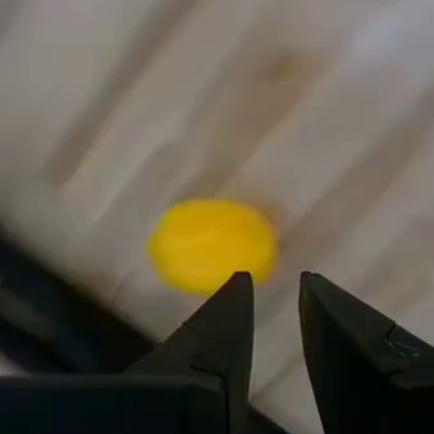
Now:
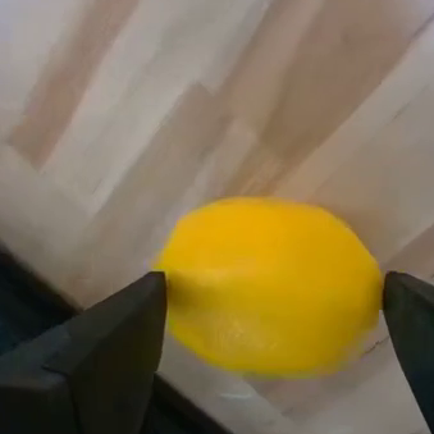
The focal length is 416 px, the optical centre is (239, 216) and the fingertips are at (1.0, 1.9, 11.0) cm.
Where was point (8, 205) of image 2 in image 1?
[34, 218]
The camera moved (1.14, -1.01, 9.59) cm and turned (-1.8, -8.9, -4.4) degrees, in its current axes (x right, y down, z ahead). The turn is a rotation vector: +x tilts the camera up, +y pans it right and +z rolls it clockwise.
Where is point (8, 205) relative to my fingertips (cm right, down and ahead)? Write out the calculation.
In image 1: (34, 218)
Lens distortion: small
With the camera's turn undone = (34, 218) rotated by (1.8, 8.9, 4.4) degrees = (110, 193)
Parallax in x = 110 - 8 = 102 px
Pixels from centre = 110 - 239 = -129 px
Depth = (focal length * move right - pixels from centre * move ahead) / parallax = (416 * 1.14 - (-129) * 9.59) / 102 = (474.24 - (-1237.11)) / 102 = 1711.35 / 102 = 16.8 cm
Right of the camera = (x - centre x) * depth / focal length = (8 - 239) * 16.8 / 416 = -9.3 cm
Down from the camera = (y - centre y) * depth / focal length = (205 - 216) * 16.8 / 416 = -0.4 cm
From the fingertips = (right, down, depth) - fingertips = (-9.3, -0.4, 16.8) - (1.0, 1.9, 11.0) = (-10.3, -2.3, 5.8) cm
Between the fingers? no
